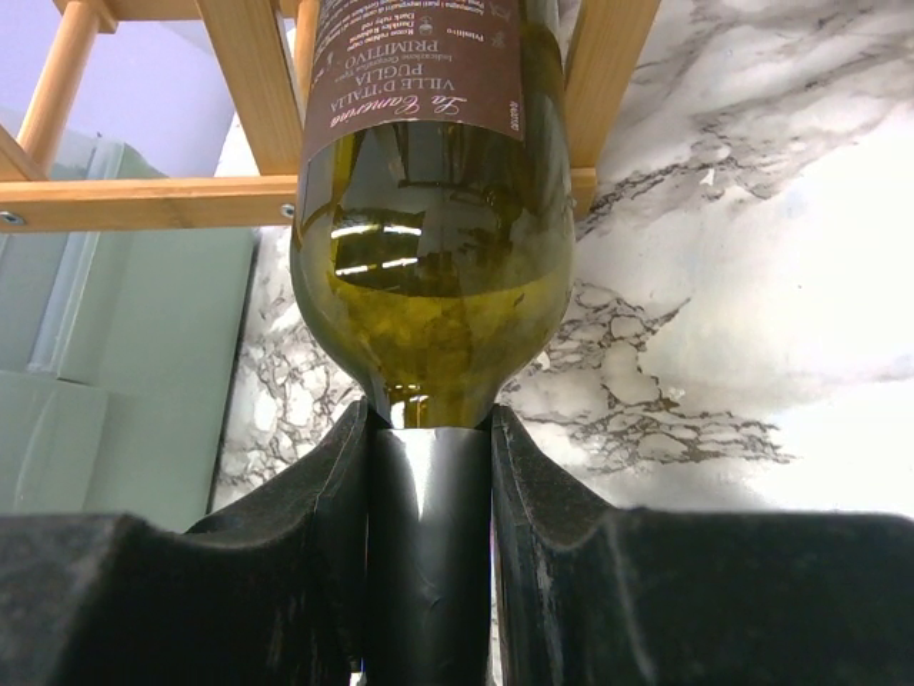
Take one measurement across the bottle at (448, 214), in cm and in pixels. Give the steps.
Physical span ≈ 6.5 cm
Opposite edges: (296, 214), (570, 214)
Span in the image = 570 - 296 = 274 px
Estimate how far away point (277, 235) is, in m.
0.42
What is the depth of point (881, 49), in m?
0.16
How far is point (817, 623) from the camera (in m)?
0.03
